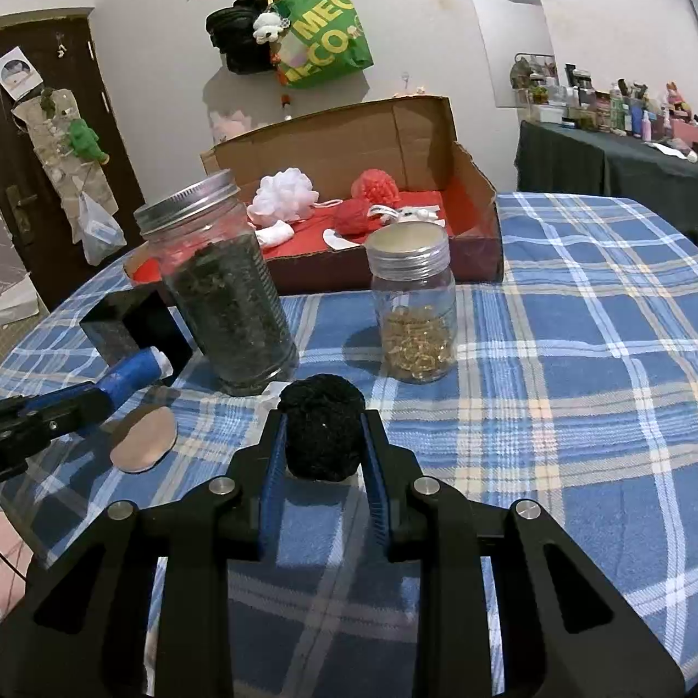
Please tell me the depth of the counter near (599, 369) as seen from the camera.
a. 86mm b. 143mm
b
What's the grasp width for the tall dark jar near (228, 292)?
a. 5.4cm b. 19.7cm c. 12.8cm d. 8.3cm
a
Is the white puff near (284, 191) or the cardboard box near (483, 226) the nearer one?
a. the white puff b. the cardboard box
b
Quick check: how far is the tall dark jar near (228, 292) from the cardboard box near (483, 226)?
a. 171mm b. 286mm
a
